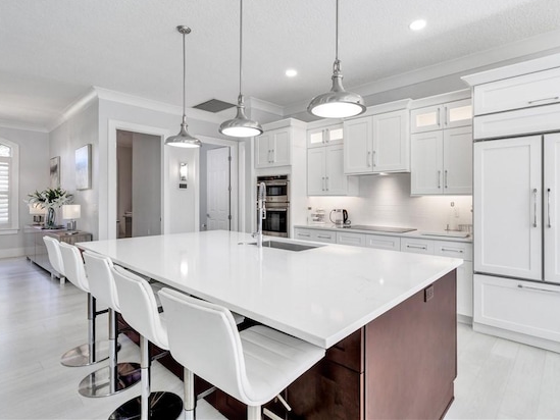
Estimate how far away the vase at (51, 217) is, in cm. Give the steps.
Edges: (51, 207), (49, 228)
True size ≈ 36.8 cm
Size in the image = sqrt((51 - 49)^2 + (228 - 207)^2) = 21 px
Focal length ≈ 310 px
Depth = focal length * true size / size in the image = 310 * 36.8 / 21 = 543.2 cm
